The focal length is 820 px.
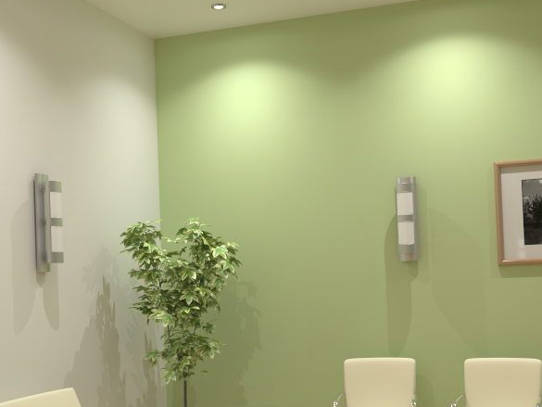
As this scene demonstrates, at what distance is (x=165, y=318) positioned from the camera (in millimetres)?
5368

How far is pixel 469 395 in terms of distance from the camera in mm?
5255

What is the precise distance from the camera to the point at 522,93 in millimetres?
5542

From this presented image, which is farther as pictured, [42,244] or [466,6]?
[466,6]

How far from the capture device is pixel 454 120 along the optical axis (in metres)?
5.68

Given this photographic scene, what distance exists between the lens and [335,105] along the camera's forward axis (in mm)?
5972

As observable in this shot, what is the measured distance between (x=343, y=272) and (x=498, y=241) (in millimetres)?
1098

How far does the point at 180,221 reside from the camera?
20.7 ft

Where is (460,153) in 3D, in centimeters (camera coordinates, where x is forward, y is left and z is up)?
(565, -130, 34)

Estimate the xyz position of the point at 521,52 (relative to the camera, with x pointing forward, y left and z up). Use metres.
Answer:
(5.57, -1.67, 1.01)

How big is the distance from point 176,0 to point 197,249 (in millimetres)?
1688

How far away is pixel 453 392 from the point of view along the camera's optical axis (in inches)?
218

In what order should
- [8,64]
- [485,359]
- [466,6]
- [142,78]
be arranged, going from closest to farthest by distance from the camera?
[8,64] → [485,359] → [466,6] → [142,78]

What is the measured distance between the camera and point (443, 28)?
575cm

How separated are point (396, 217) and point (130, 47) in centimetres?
230

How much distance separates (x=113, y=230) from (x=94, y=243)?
0.87 ft

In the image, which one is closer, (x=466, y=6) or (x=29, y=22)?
(x=29, y=22)

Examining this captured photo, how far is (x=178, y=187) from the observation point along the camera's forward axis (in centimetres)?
634

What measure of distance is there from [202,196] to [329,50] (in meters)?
1.43

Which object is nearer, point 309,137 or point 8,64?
point 8,64

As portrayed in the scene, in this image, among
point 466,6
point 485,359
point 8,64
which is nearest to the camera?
point 8,64

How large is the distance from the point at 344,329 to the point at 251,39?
2.26 metres

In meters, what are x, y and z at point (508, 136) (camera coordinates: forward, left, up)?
(5.55, -1.59, 0.44)
